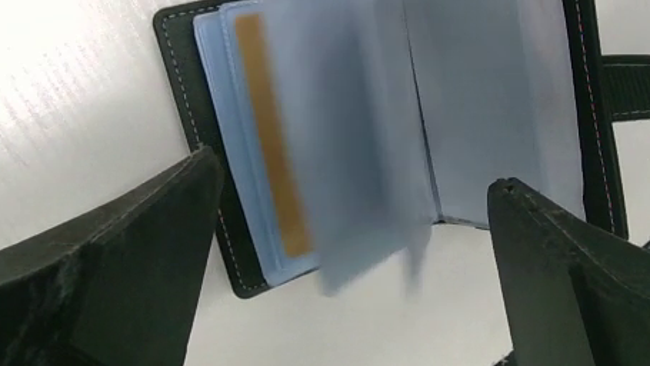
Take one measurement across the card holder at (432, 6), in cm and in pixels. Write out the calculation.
True size ≈ 12.9 cm
Opposite edges: (190, 143), (597, 74)
Size in pixels = sqrt((597 - 190)^2 + (143 - 74)^2) = 413 px
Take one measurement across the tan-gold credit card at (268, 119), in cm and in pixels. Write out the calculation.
True size ≈ 8.5 cm
Opposite edges: (247, 15), (298, 257)
Size in pixels = sqrt((298 - 247)^2 + (257 - 15)^2) = 247 px
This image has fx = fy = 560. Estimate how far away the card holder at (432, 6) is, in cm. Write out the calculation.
Depth = focal length * true size / size in pixels = 560 * 12.9 / 413 = 17.5 cm
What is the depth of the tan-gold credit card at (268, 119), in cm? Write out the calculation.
Depth = focal length * true size / size in pixels = 560 * 8.5 / 247 = 19.3 cm
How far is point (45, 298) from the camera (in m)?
0.074
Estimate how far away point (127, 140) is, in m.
0.184
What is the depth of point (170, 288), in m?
0.116
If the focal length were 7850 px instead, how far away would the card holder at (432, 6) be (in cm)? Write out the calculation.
Depth = focal length * true size / size in pixels = 7850 * 12.9 / 413 = 245.2 cm
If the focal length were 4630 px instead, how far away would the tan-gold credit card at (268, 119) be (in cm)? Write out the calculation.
Depth = focal length * true size / size in pixels = 4630 * 8.5 / 247 = 159.3 cm
